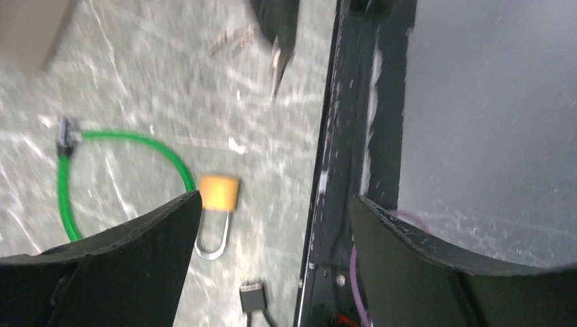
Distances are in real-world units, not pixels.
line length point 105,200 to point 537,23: 75.4 centimeters
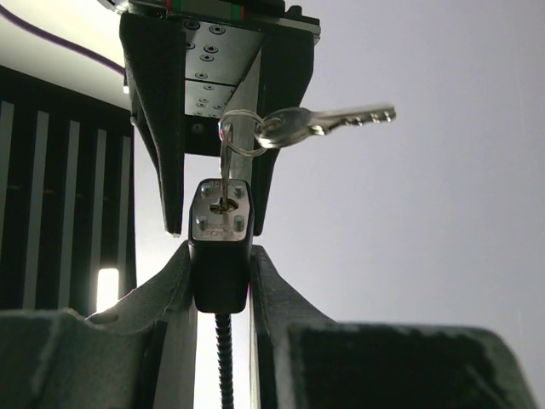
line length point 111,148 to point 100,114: 25.4 centimeters
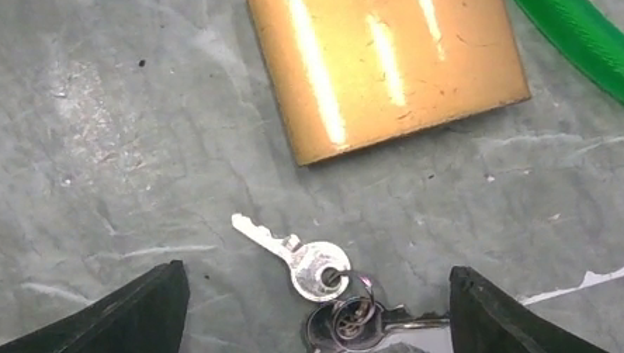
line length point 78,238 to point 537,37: 12.6 centimeters
